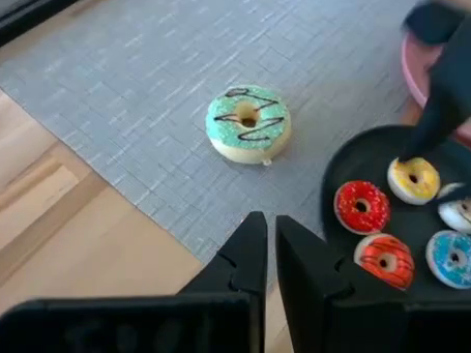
Pushing it away from the image centre, which direction does the round black plate located at <361, 159> go: right or left? Right
Which vertical edge of the frame is the closest one to the blue donut located at <455, 259>, right or left? Right
For a person facing the camera, which one is on their right, the green-frosted donut located at <246, 115> or the blue donut located at <455, 259>? The green-frosted donut
